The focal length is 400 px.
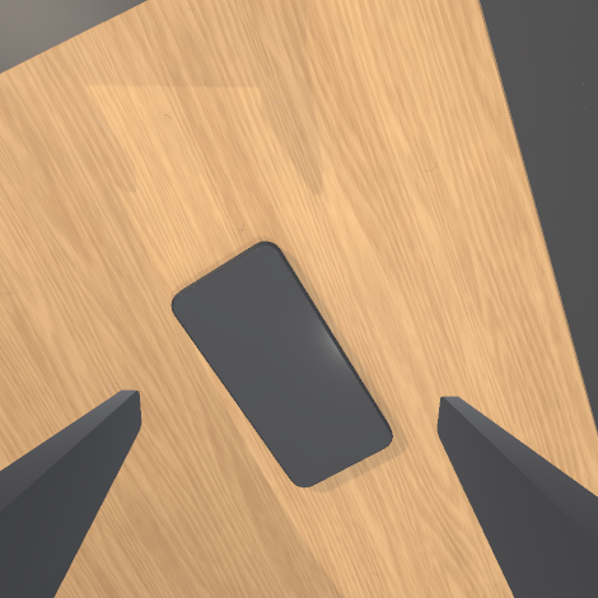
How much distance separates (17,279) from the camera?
0.24 meters

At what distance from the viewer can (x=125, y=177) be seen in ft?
0.75

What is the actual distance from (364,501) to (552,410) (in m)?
0.14

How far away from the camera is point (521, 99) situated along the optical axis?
827 millimetres

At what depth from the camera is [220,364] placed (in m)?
0.25

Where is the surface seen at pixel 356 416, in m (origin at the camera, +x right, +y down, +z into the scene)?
(0.037, 0.075, 0.260)

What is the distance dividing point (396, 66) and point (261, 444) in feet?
0.80

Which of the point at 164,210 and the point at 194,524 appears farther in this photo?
the point at 194,524

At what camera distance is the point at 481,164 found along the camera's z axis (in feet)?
0.76

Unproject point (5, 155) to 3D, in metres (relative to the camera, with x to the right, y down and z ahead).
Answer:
(-0.168, -0.082, 0.225)

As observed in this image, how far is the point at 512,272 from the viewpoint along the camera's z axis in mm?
247

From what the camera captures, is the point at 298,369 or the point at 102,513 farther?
the point at 102,513

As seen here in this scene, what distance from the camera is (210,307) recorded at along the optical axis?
0.24m

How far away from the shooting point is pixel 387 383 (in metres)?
0.26

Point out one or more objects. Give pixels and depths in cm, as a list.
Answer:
- phone [283,365]: 25.1 cm

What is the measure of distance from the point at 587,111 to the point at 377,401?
903 mm

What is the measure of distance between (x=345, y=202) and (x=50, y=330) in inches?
7.87
